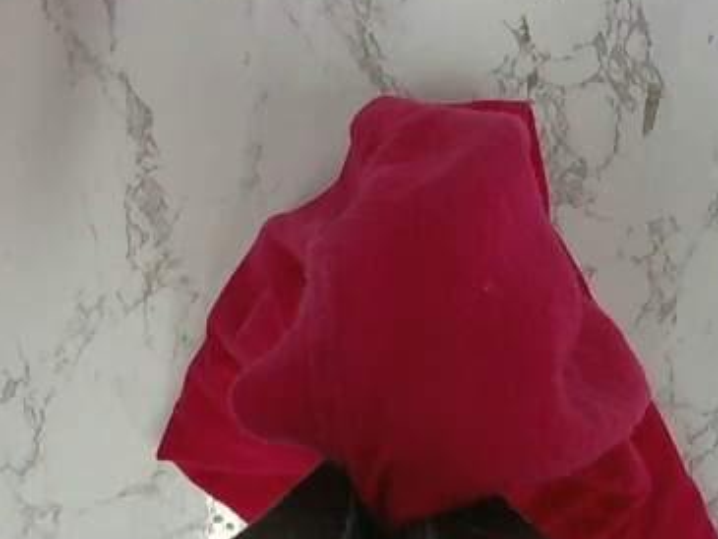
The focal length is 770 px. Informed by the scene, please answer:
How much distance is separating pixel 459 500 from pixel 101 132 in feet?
0.861

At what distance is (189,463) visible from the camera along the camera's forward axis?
1.012ft

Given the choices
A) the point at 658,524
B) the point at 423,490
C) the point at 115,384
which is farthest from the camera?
the point at 115,384

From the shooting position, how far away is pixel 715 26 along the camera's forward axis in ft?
0.984

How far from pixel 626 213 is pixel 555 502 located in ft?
0.389

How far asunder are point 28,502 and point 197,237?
0.427 ft

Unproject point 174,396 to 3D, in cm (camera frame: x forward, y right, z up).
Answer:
(31.4, -7.4, -5.2)

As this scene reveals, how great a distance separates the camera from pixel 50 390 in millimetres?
316

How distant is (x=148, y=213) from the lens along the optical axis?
31.3 cm

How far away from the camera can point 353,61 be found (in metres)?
0.308

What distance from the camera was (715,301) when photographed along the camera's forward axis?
0.986 feet

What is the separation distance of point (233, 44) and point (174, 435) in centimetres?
15.6

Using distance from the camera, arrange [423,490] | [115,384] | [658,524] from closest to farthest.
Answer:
[423,490], [658,524], [115,384]

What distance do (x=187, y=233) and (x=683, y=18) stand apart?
21.2 cm

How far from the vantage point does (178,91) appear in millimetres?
312

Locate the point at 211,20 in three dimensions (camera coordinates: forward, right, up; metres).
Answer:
(0.311, -0.057, 0.097)

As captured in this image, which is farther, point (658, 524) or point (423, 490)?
point (658, 524)

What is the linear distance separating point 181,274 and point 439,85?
126 mm

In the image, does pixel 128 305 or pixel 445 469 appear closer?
pixel 445 469

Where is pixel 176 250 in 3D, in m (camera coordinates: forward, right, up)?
(0.313, -0.072, 0.007)

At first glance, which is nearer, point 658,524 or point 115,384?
point 658,524

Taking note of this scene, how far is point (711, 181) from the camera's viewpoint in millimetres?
300

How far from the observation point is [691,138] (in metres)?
0.301
